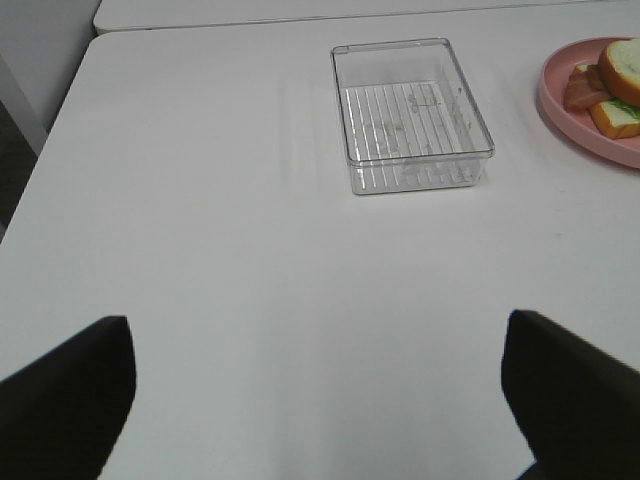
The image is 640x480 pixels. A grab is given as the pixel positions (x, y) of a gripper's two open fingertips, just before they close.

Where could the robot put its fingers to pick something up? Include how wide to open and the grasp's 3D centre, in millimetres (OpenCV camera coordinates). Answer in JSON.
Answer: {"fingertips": [[440, 108], [479, 104]], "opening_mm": 41, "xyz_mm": [149, -117, 521]}

